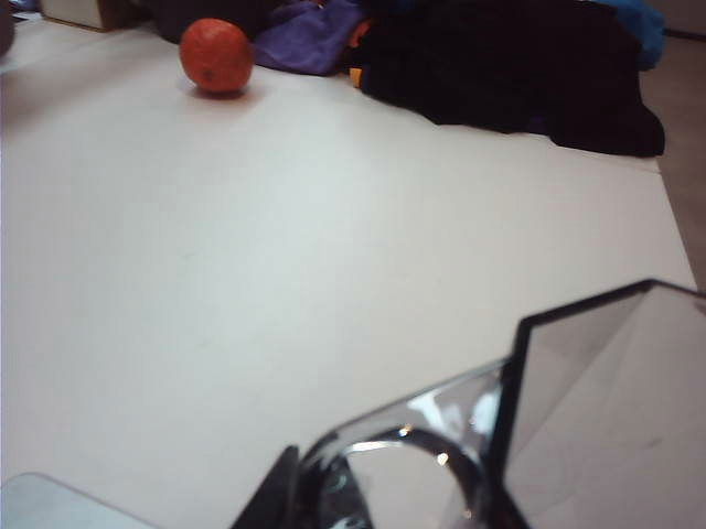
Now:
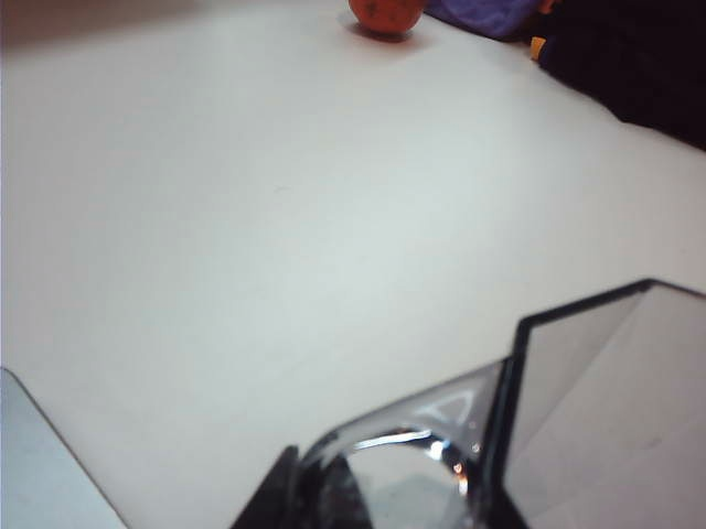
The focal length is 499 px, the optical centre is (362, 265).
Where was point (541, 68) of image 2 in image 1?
[364, 94]
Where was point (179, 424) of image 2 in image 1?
[184, 468]
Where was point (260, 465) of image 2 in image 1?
[259, 473]
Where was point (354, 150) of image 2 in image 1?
[237, 205]
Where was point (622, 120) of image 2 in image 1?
[438, 124]
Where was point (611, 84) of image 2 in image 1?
[421, 96]
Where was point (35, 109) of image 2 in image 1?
out of view
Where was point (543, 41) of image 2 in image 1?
[359, 70]
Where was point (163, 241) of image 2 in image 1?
[105, 331]
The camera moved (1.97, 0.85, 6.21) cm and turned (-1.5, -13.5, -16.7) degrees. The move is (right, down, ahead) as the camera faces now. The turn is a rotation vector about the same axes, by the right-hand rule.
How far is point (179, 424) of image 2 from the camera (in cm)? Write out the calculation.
Match in image 1: (184, 468)
Lens distortion: small
Corrected for the turn = (184, 468) rotated by (1.5, 13.5, 16.7) degrees = (263, 402)
Parallax in x = 263 − 179 = 84 px
Pixels from centre = 263 − 362 = -99 px
Depth = (focal length × move right − pixels from centre × move ahead) ÷ parallax = (499 × 1.97 − (-99) × 6.21) ÷ 84 = (983.03 − (-614.79)) ÷ 84 = 1597.82 ÷ 84 = 19.0 cm
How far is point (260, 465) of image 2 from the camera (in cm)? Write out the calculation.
Match in image 1: (259, 473)
Lens distortion: small
Corrected for the turn = (259, 473) rotated by (1.5, 13.5, 16.7) degrees = (326, 431)
Parallax in x = 326 − 260 = 66 px
Pixels from centre = 326 − 362 = -36 px
Depth = (focal length × move right − pixels from centre × move ahead) ÷ parallax = (499 × 1.97 − (-36) × 6.21) ÷ 66 = (983.03 − (-223.56)) ÷ 66 = 1206.59 ÷ 66 = 18.3 cm
